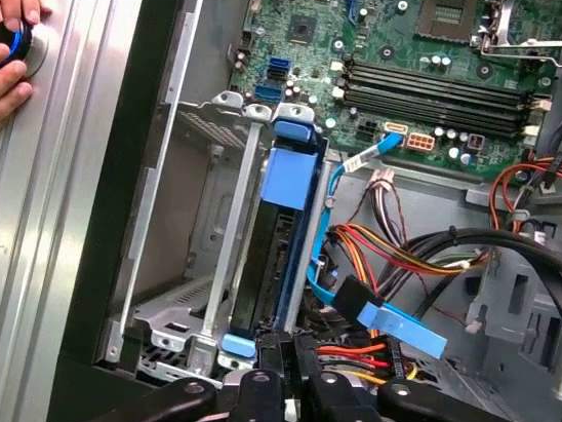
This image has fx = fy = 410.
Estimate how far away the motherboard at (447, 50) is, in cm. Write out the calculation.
Real size ≈ 24.4 cm
Edge pixels: (250, 7), (556, 74)
Size in the image = √((556 − 250)² + (74 − 7)²) = 313 px
Depth = focal length × real size ÷ size in the image = 410 × 24.4 ÷ 313 = 32.0 cm
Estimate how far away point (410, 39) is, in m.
0.32
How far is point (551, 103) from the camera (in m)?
0.29
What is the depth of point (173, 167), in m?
0.27
